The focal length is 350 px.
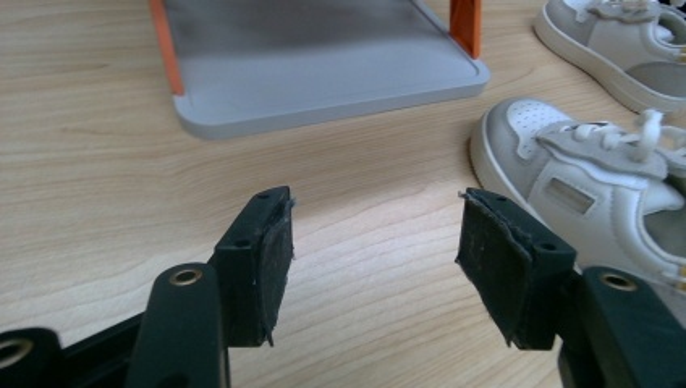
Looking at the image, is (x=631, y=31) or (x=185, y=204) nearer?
(x=185, y=204)

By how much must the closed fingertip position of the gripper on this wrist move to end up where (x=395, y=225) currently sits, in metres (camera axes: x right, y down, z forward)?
(0.020, 0.010, 0.086)

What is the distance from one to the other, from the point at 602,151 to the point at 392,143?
0.382ft

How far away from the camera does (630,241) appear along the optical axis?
15.2 centimetres

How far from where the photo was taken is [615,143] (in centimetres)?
17.1

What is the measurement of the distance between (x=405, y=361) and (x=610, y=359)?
0.386ft

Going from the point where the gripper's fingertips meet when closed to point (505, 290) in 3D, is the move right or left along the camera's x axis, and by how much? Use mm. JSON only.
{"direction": "right", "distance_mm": 28}

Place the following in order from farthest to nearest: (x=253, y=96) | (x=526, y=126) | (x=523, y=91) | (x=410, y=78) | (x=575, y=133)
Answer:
(x=523, y=91)
(x=410, y=78)
(x=253, y=96)
(x=526, y=126)
(x=575, y=133)

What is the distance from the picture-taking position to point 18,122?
0.646 ft

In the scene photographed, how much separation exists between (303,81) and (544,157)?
16.0cm

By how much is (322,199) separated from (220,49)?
0.142m

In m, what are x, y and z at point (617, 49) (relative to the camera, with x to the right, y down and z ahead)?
(0.252, -0.133, 0.320)

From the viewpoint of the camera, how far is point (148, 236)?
0.171m

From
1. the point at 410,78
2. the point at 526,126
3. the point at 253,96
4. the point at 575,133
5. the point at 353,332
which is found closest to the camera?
the point at 353,332

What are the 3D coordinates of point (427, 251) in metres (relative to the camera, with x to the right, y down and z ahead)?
(0.046, 0.031, 0.193)

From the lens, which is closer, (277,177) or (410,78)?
(277,177)

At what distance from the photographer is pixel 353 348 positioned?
15.7 centimetres

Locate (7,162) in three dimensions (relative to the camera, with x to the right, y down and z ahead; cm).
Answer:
(-17.5, -1.7, 18.1)

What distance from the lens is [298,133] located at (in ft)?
0.751

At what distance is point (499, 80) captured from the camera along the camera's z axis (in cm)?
30.8

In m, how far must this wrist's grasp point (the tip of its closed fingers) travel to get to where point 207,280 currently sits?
0.060

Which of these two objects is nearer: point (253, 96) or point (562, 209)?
point (562, 209)

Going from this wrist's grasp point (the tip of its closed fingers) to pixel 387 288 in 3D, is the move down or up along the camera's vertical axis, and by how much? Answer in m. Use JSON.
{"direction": "down", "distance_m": 0.040}

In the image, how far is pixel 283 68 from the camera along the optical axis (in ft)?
0.826

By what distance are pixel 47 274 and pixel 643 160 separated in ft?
0.899

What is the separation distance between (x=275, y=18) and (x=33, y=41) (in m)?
0.168

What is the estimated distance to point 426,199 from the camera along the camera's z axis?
0.703ft
